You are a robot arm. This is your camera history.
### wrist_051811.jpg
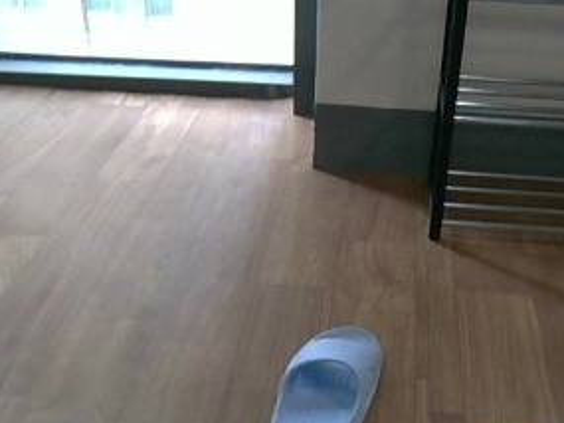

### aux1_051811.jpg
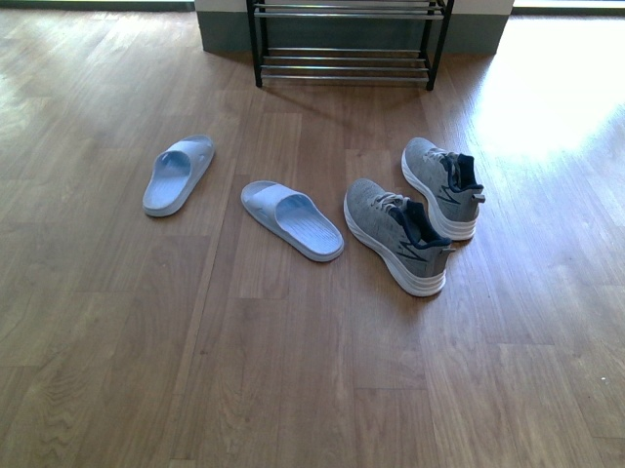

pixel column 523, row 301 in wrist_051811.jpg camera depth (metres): 1.0
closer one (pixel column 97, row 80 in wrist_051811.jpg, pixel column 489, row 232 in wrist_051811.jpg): pixel column 489, row 232 in wrist_051811.jpg
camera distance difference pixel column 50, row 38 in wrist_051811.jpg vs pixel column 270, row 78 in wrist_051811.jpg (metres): 0.3
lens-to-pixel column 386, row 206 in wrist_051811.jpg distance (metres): 1.2
